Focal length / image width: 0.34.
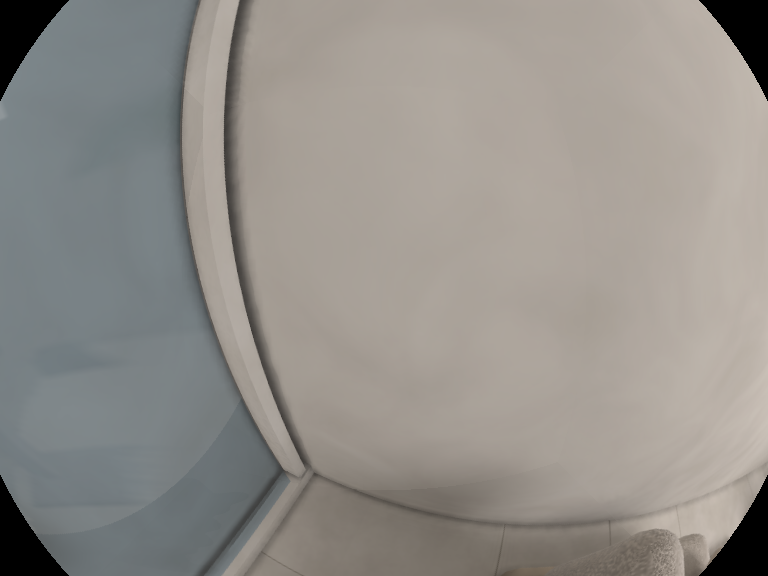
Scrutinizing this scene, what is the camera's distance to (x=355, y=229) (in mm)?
392

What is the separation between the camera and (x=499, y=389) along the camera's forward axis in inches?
16.48

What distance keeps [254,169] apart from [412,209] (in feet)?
1.031

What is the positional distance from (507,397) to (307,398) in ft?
1.677

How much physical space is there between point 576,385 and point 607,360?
0.075m

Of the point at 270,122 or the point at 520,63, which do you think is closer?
the point at 520,63

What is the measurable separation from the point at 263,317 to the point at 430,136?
20.43 inches

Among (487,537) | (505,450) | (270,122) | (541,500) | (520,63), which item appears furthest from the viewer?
(487,537)

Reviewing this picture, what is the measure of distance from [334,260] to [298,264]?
3.24 inches

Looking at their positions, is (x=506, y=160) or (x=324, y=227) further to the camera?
(x=324, y=227)

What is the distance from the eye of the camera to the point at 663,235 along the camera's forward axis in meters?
0.212

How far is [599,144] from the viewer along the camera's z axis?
214mm

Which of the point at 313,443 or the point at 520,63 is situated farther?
the point at 313,443

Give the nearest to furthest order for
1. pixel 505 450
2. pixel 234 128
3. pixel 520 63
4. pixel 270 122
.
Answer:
pixel 520 63
pixel 270 122
pixel 234 128
pixel 505 450

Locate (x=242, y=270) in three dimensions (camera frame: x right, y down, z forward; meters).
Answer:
(-0.325, -0.040, 0.530)

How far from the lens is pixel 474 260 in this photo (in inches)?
13.65

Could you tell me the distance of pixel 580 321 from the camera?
1.041 ft

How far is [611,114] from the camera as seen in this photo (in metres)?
0.187

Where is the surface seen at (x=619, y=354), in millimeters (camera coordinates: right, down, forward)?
(411, 116, 305)

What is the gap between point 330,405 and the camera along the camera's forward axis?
2.035 ft

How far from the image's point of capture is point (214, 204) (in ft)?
1.314

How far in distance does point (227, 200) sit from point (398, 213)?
0.385 meters

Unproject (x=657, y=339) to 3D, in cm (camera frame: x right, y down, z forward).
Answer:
(48.5, 9.1, 26.3)
